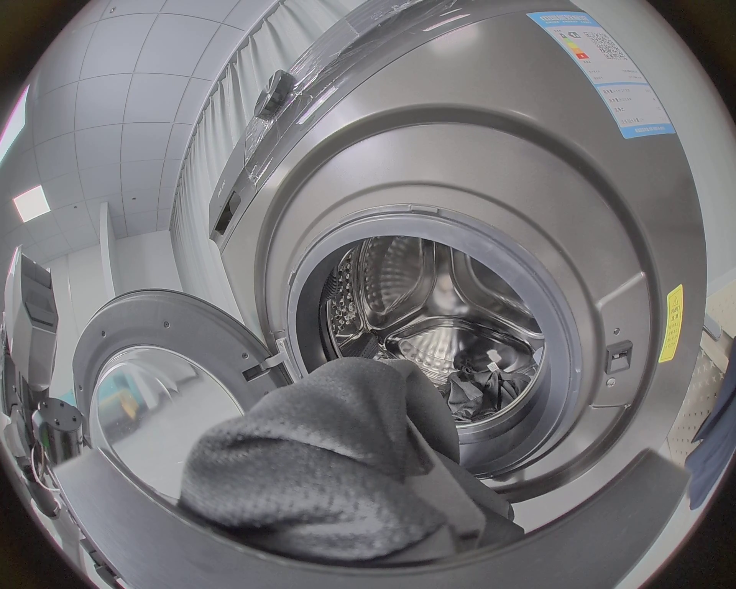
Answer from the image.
is the camera less than 10 centimeters away from the point at (301, 294)
(Y/N)
=> N
is the camera less than 64 centimeters away from the point at (450, 323)
(Y/N)
=> Y
is the camera less than 6.5 centimeters away from the point at (340, 220)
(Y/N)
=> N
